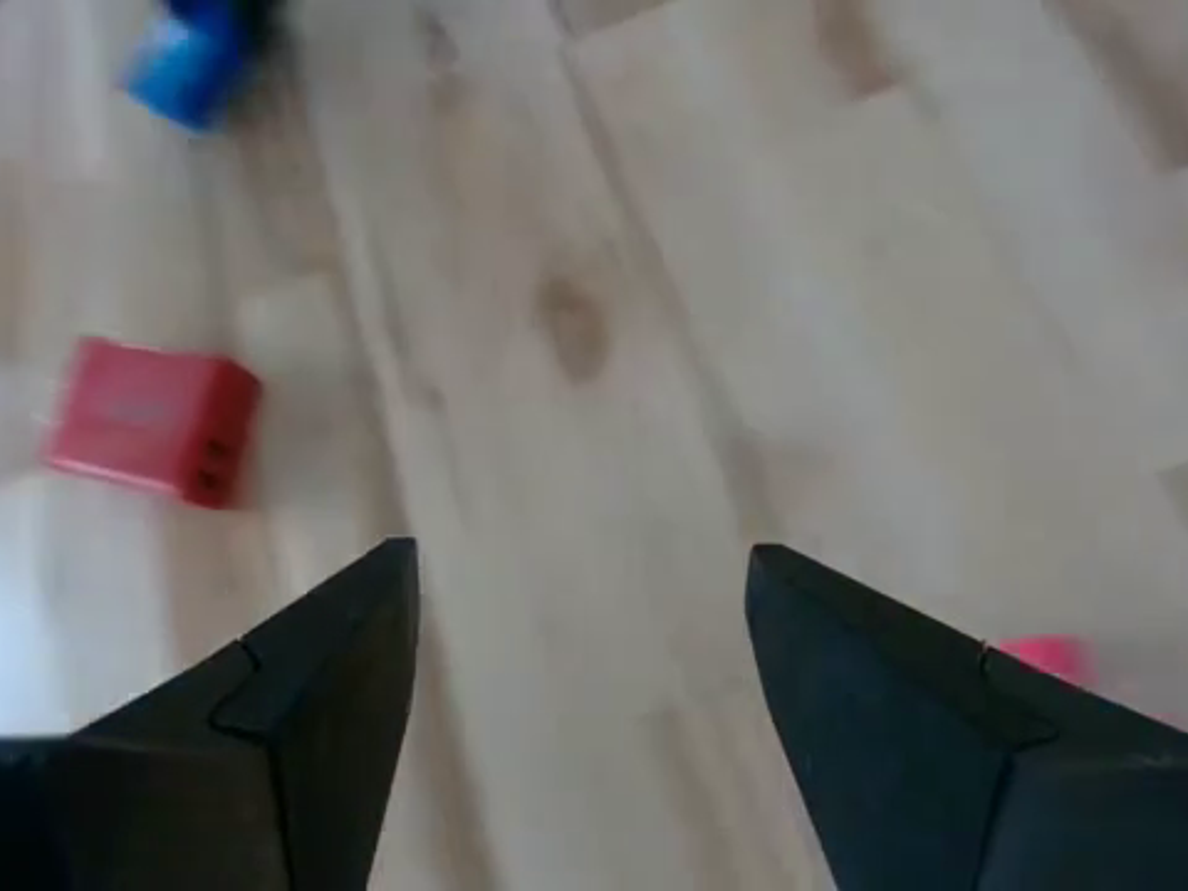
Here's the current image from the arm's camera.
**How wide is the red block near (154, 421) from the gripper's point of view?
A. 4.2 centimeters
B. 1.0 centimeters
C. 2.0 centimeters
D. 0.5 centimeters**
A

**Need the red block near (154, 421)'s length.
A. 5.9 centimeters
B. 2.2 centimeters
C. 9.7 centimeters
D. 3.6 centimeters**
A

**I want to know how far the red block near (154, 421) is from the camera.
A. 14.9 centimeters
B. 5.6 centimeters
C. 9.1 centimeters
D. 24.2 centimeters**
D

